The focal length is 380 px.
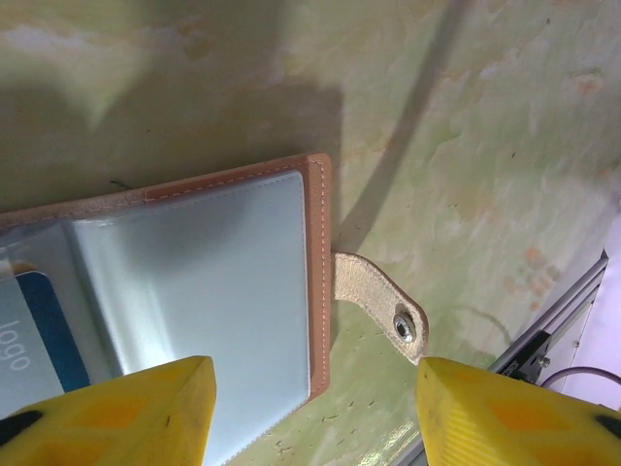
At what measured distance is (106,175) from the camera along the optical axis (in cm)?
8.9

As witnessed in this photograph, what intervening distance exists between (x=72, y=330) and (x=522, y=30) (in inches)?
8.98

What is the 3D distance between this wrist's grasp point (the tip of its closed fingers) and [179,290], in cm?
3.8

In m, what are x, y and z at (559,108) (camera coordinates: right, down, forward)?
(0.167, -0.083, 0.253)

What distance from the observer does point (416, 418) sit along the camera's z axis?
0.872 ft

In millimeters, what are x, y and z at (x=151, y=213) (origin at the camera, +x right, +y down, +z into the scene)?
(-37, -5, 87)

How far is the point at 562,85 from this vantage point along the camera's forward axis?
0.244m

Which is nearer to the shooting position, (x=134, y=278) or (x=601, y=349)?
(x=134, y=278)

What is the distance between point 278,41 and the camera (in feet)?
0.350

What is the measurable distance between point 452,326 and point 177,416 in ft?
0.722

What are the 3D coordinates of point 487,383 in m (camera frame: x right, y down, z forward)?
(0.035, 0.030, 0.075)

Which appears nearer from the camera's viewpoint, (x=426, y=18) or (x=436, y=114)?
(x=426, y=18)

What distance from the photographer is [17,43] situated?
7.2 centimetres

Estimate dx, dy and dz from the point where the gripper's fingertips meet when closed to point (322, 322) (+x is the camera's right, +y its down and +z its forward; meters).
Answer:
(0.004, 0.005, 0.052)

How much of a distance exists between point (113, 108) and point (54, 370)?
0.059 metres

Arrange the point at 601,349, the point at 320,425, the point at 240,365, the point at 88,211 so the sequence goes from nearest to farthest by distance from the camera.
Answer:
the point at 88,211 → the point at 240,365 → the point at 320,425 → the point at 601,349

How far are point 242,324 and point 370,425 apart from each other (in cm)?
14.7

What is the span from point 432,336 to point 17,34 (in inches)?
9.24

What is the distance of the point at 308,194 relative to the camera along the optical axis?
0.392ft

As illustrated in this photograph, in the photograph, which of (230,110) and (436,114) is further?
(436,114)

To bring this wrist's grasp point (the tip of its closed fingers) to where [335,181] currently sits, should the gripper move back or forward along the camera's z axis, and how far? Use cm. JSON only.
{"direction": "forward", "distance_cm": 4.3}

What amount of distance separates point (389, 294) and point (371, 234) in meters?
0.039

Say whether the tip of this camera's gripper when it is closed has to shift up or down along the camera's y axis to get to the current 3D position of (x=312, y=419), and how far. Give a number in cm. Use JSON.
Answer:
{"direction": "down", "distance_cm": 5.9}

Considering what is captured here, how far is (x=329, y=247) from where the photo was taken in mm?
136

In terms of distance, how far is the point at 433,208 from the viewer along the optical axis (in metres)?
0.188

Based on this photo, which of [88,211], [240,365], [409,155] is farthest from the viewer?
[409,155]

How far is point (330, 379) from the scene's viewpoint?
168mm
